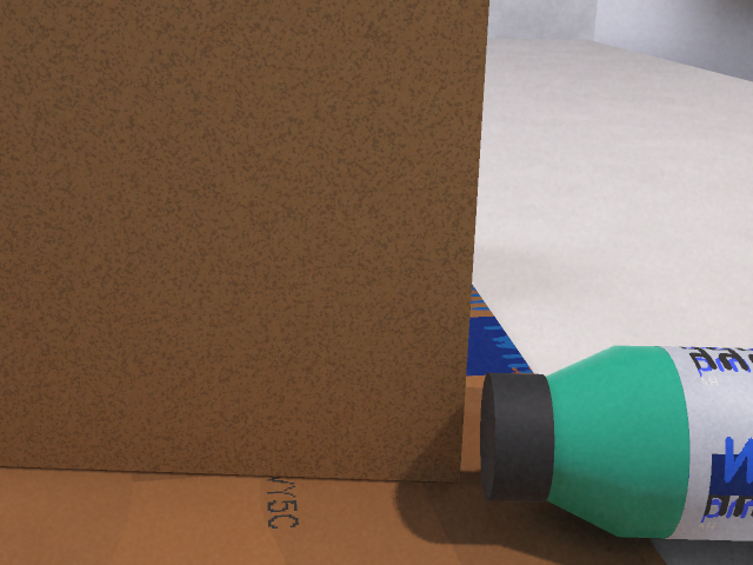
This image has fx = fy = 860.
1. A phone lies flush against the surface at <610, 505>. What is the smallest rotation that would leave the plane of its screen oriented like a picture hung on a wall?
14 degrees
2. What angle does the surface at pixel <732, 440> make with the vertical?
32 degrees
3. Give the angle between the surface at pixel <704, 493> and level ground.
89 degrees
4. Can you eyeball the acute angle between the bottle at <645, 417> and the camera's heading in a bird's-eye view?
89 degrees
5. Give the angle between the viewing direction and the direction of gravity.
69 degrees
